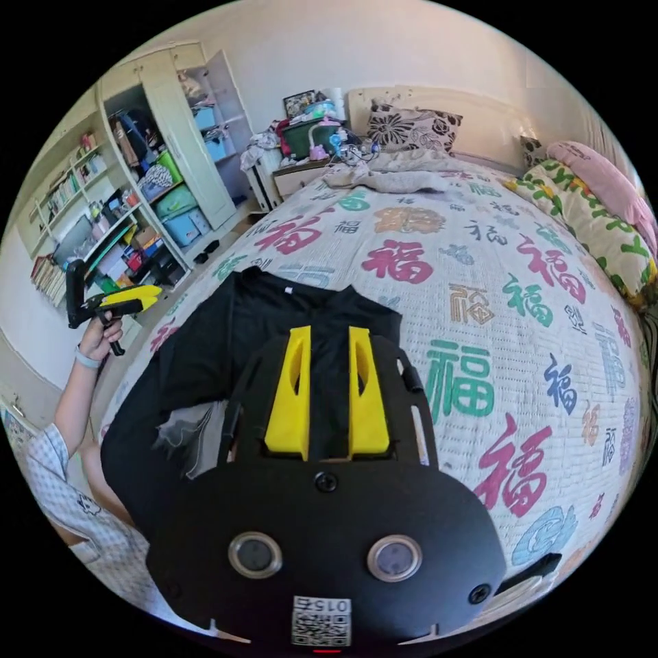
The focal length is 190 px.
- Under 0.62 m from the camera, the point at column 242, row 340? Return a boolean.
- true
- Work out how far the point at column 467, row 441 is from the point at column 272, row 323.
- Best guess: 295 mm.
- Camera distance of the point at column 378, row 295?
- Estimated at 279 mm.
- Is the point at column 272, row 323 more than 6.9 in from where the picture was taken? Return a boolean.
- true
